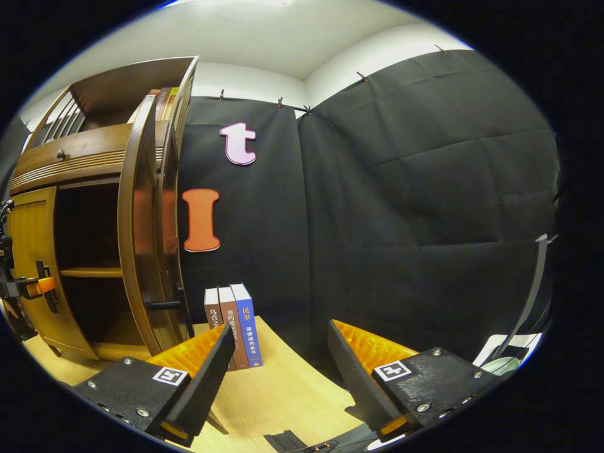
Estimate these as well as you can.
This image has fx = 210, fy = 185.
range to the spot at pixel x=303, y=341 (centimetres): 106.3
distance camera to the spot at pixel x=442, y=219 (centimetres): 59.5
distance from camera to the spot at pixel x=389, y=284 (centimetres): 74.6
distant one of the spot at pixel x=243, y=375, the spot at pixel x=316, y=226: spot at pixel x=316, y=226
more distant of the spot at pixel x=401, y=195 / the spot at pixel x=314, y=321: spot at pixel x=314, y=321
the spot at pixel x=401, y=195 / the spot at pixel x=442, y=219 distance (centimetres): 20.6
